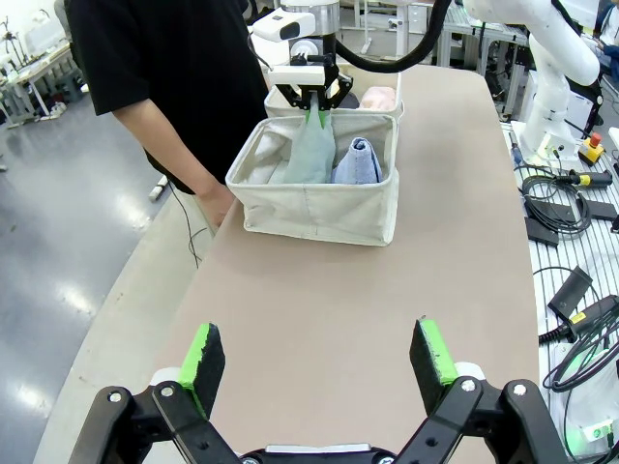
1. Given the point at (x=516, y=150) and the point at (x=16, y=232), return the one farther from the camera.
point at (x=16, y=232)
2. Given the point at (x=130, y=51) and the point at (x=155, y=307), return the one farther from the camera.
point at (x=155, y=307)
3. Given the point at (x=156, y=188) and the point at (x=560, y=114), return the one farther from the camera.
point at (x=156, y=188)
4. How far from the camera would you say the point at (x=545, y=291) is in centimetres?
65.8
